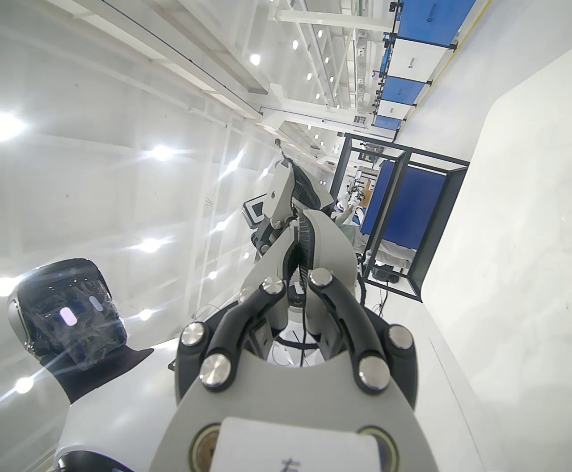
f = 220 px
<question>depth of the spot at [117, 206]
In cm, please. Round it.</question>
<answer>284</answer>
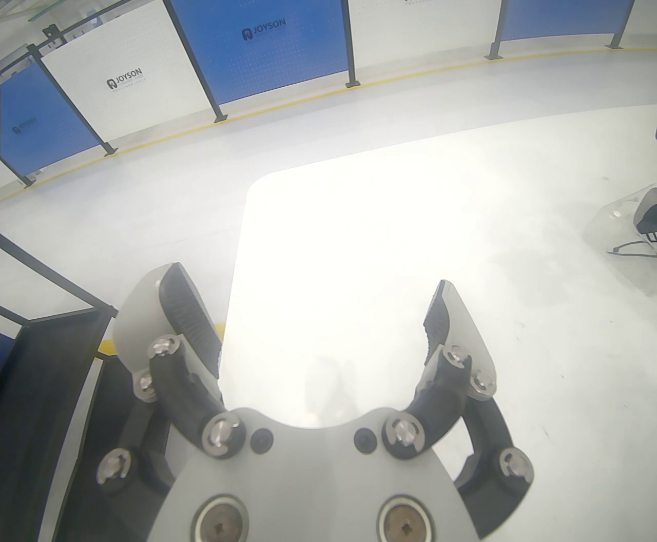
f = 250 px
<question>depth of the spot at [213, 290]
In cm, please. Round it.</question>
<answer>127</answer>
